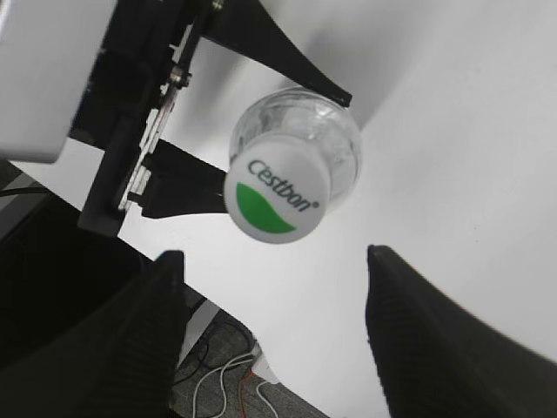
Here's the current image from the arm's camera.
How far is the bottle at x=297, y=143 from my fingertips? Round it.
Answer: roughly 0.04 meters
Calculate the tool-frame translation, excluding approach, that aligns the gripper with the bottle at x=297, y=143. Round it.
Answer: 0.01 meters right; 0.03 meters up
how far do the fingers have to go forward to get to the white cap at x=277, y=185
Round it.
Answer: roughly 0.02 meters
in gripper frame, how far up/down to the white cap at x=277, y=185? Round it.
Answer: 0.02 meters up
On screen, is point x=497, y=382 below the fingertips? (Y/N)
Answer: Y
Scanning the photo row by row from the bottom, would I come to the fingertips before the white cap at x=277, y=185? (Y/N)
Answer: Y
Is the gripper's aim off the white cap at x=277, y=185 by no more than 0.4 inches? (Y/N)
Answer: N
